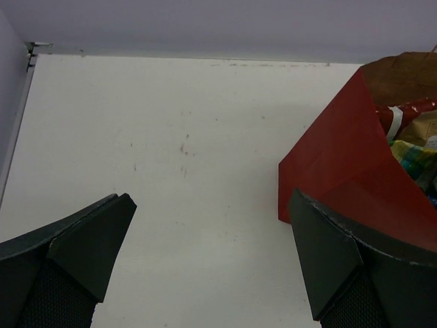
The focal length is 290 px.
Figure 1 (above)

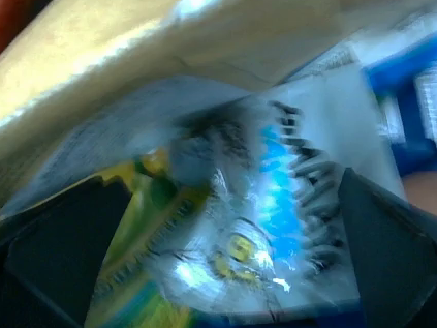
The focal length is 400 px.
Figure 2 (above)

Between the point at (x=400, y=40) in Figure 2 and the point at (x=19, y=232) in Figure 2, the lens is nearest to the point at (x=19, y=232) in Figure 2.
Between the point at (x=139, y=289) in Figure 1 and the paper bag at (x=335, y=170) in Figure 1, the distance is 0.333m.
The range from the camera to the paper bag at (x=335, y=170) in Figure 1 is 0.349m.
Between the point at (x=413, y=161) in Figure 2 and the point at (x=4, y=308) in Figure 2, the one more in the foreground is the point at (x=4, y=308) in Figure 2.
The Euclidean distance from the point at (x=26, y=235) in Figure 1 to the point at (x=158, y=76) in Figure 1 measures 0.576m.
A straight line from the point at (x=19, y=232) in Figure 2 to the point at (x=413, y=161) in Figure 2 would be 0.153m long.
